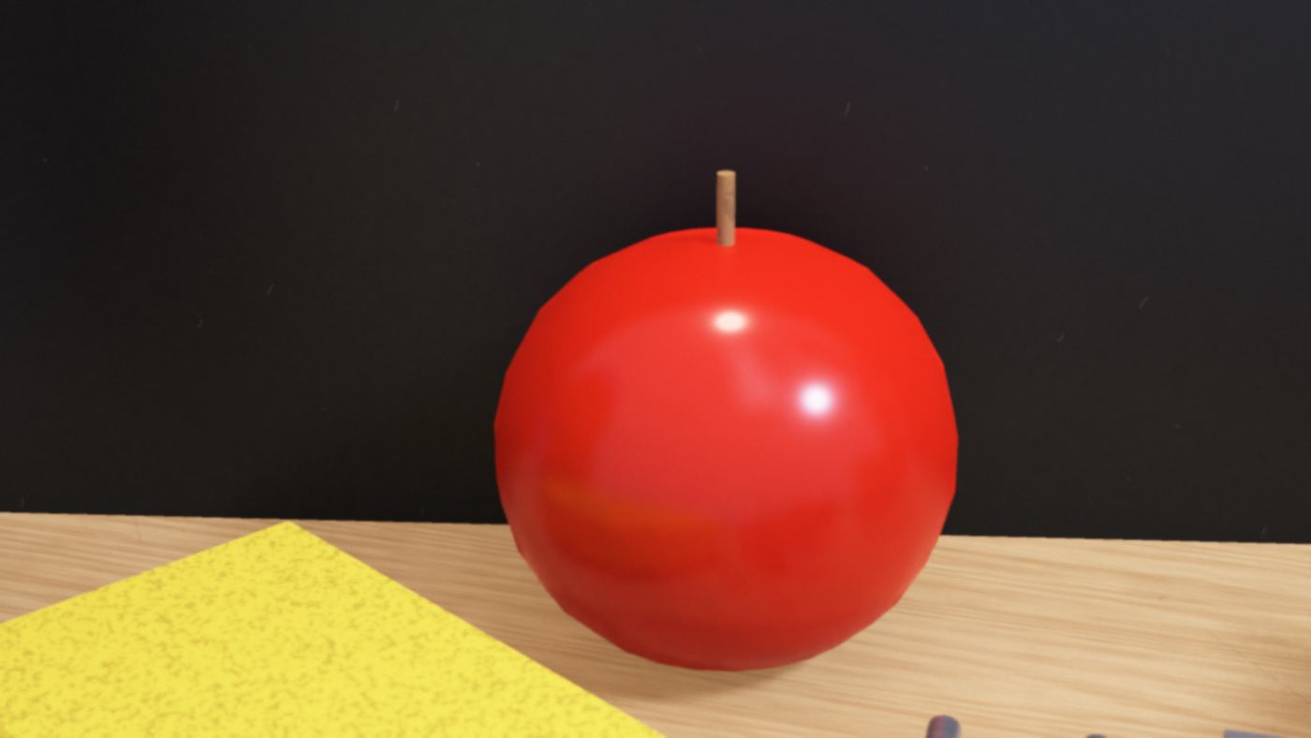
Of point (285, 709) and point (950, 528), the more remote from the camera is point (950, 528).
The depth of point (24, 602) is eleven inches.
The camera sees point (227, 132) at a depth of eleven inches.
